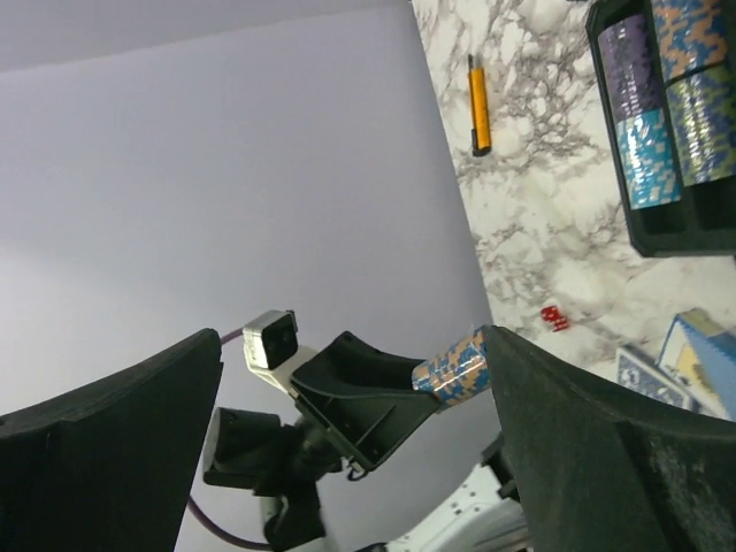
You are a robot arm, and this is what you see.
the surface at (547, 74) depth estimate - 506 mm
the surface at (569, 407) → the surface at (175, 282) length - 791 mm
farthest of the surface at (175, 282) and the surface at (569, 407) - The surface at (175, 282)
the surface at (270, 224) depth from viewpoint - 813 mm
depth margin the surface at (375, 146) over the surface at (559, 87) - 358 mm
